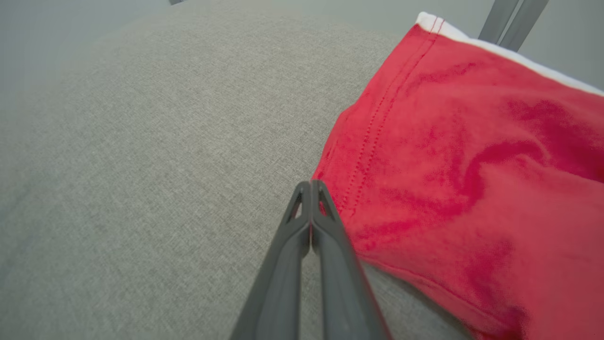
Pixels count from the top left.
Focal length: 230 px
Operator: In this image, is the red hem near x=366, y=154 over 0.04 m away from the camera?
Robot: yes
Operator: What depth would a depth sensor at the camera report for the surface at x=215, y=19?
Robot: Depth: 0.320 m.
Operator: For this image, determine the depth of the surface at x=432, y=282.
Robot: Roughly 0.081 m.
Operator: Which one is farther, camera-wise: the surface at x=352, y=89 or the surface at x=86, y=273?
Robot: The surface at x=352, y=89 is further.
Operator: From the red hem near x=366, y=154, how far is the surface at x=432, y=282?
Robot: It comes to 0.055 m.
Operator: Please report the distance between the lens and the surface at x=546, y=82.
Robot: 0.115 m, roughly.
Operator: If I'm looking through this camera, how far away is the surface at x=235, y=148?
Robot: 0.168 m or so.
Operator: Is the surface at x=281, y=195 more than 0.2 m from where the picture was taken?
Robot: no
